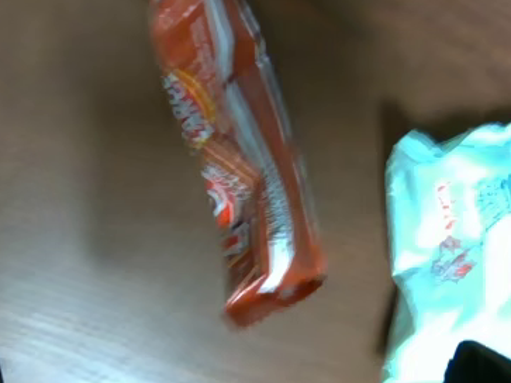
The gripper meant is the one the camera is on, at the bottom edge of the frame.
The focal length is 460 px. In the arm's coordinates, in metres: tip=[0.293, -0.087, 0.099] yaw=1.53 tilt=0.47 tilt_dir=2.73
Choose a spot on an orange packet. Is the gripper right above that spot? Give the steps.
Orange packet: pixel (237, 149)
Going straight down, the gripper lands at: (171, 276)
Offset right in the picture ≈ 0.023 m
Offset up in the picture ≈ 0.054 m
Picture right, in the arm's axes = (cos(yaw), sin(yaw)) = (cos(1.53), sin(1.53)) = (0.041, 0.999)
Picture up, in the arm's axes = (-sin(yaw), cos(yaw)) = (-0.999, 0.041)
Move = offset right * picture right + offset up * picture up = 0.023 * (0.041, 0.999) + 0.054 * (-0.999, 0.041) = (-0.053, 0.025) m
New position = tip + move = (0.293, -0.087) + (-0.053, 0.025) = (0.240, -0.062) m
Distance to move = sqrt((-0.053)^2 + 0.025^2) = 0.059 m
Lined up (within 0.02 m)? 0.059 >= 0.02, so no
